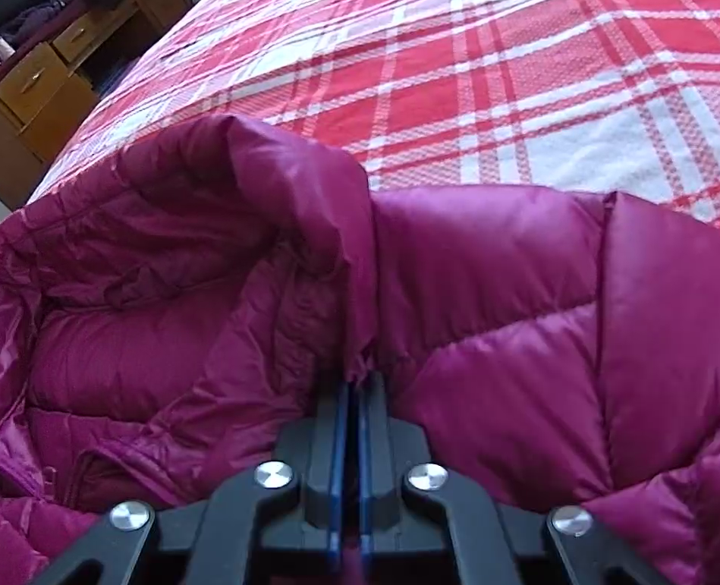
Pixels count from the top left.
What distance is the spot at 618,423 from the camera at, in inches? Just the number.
3.1
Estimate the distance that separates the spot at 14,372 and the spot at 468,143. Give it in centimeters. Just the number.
22.3
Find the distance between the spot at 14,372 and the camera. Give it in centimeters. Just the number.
17.4
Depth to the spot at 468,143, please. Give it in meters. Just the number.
0.156
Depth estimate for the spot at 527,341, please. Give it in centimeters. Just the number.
9.4
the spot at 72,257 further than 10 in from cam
No
